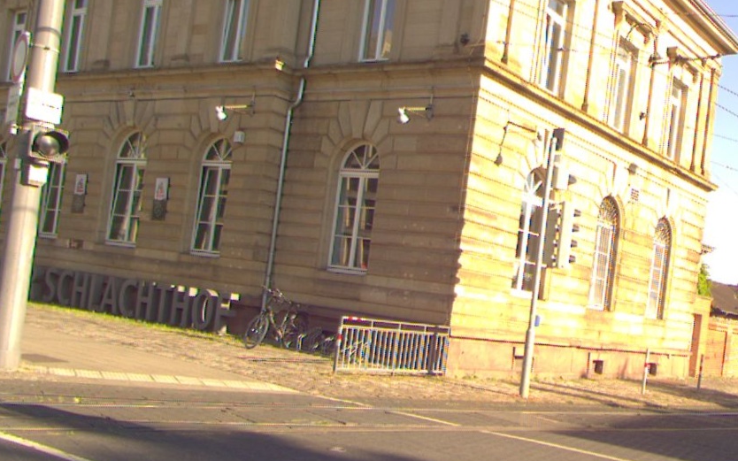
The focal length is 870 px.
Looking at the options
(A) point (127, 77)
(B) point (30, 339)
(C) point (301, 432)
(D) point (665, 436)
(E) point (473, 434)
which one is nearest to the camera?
(C) point (301, 432)

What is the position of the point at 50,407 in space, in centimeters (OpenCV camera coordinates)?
(-307, 171, 934)

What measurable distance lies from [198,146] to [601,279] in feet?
33.5

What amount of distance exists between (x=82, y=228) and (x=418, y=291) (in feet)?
36.0

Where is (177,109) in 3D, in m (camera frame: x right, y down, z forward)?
(-4.42, -2.74, 22.60)

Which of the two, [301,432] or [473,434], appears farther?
[473,434]

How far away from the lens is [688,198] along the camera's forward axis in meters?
24.7

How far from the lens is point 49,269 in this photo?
25529 millimetres

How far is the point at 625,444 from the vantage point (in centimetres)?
1043

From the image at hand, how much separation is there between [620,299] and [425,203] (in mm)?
7159

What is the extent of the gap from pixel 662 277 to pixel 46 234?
17.3m

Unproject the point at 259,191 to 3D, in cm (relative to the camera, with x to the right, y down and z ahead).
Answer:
(-229, -79, 2025)

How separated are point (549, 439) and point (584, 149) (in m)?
11.1

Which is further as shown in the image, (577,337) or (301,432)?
(577,337)

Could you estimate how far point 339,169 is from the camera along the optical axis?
19.8m

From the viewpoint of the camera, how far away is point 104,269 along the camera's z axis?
78.3ft

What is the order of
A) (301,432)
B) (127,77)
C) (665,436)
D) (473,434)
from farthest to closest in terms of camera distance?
1. (127,77)
2. (665,436)
3. (473,434)
4. (301,432)

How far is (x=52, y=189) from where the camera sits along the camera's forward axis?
26.7m

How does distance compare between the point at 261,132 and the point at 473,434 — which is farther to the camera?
the point at 261,132

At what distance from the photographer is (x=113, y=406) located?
980 cm

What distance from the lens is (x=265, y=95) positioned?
20527 millimetres

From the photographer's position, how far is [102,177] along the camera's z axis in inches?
964

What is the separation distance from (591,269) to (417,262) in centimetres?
551
